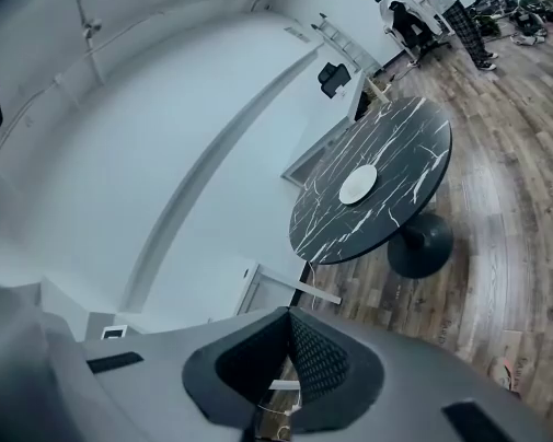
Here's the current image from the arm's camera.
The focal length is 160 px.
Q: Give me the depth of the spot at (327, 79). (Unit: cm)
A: 185.0
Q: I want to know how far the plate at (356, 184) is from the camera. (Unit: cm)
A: 50.5
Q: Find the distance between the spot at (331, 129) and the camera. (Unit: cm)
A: 99.1
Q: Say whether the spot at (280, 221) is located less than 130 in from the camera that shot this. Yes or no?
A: yes
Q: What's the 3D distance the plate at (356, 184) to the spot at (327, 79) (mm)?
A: 2355
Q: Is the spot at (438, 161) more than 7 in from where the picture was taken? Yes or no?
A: yes
